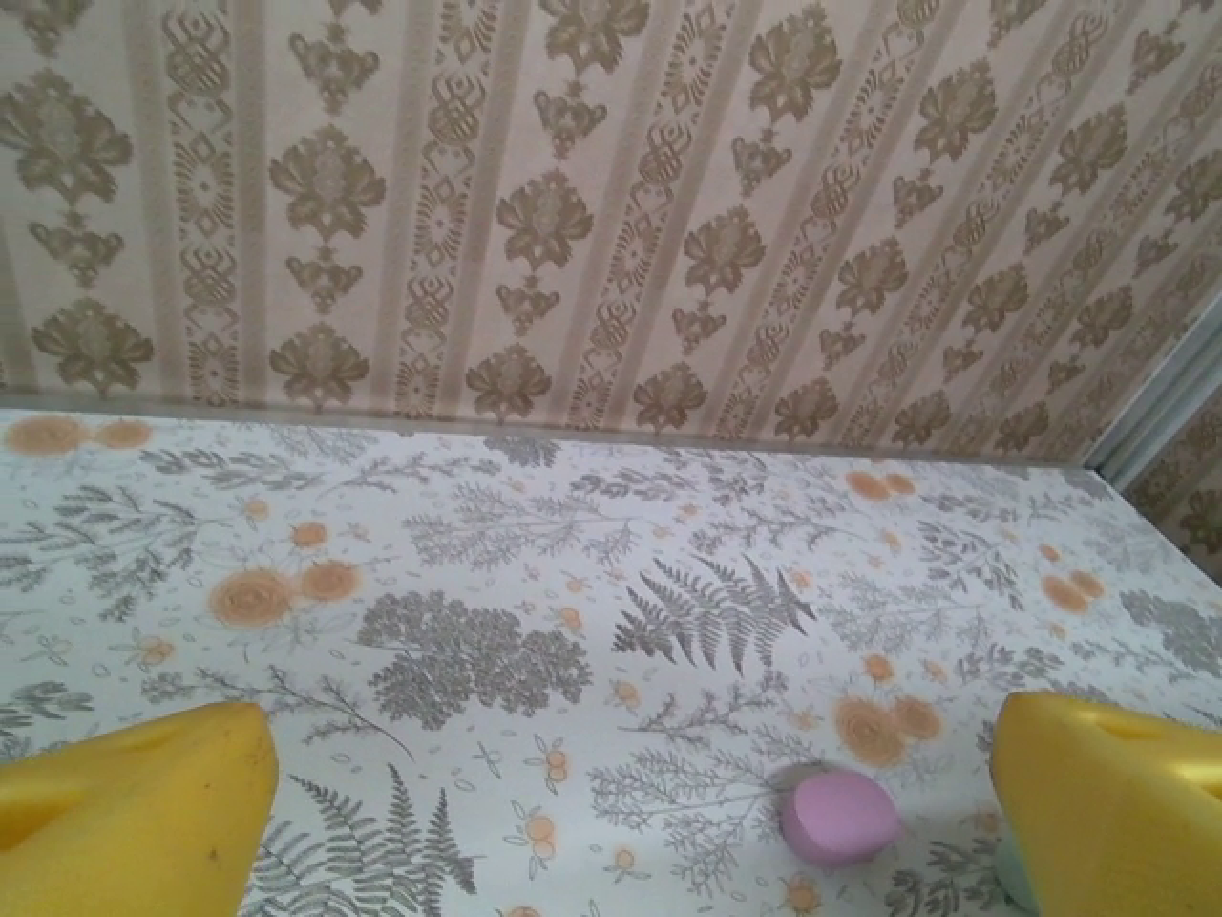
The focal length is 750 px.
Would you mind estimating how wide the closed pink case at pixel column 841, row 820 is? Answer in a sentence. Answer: For the closed pink case at pixel column 841, row 820, the width is 2.5 inches.
